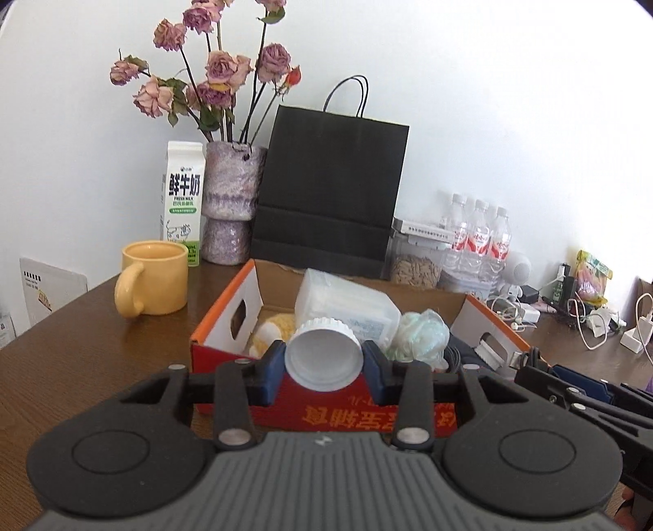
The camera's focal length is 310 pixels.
What's the length of the vector from the surface at (524, 255) to the surface at (230, 508)? (in centimeters) 78.6
What is the distance between the surface at (89, 227) and the surface at (538, 447), measured point to point? (in centimeters) 97.3
Can you tell how far the surface at (114, 429) is from the camera? (in centimeters) 5.1
What's the range from the camera to the surface at (219, 217)? (in centimeters) 54.4
